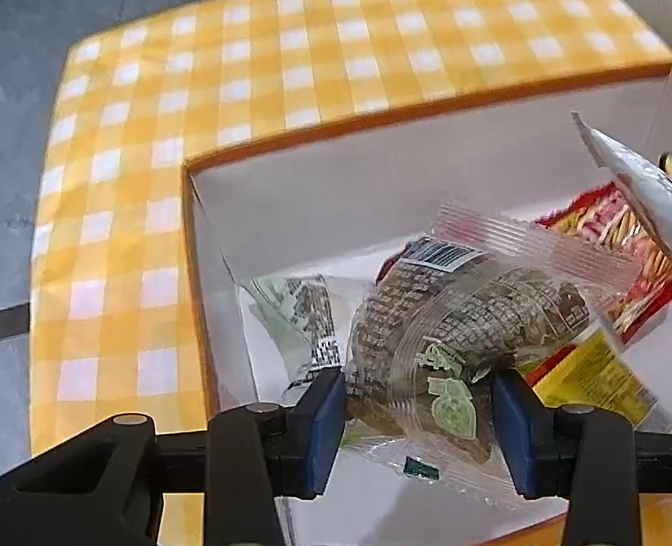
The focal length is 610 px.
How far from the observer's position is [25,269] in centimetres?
94.9

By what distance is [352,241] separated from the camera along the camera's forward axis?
1.217 ft

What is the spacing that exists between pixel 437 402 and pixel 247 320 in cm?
24.4

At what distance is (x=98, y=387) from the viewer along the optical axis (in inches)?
14.00

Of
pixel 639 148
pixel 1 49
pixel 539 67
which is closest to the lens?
pixel 639 148

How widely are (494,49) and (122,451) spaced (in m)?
0.50

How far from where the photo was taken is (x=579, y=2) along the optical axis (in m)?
0.53

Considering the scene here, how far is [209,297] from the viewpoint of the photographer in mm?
282

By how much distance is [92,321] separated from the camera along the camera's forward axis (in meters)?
0.38

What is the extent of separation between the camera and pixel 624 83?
0.31 meters

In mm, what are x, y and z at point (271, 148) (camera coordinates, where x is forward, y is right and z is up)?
(302, -33, 63)

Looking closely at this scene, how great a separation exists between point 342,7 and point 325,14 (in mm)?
19

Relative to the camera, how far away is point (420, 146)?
0.32 meters

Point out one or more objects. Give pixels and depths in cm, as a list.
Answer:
- orange box (424, 116): 30.6 cm

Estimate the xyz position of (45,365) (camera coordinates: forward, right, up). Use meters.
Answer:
(0.368, -0.194, -0.062)

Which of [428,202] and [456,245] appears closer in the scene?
[456,245]

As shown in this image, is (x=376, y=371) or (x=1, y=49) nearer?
(x=376, y=371)

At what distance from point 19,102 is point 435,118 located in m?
1.26
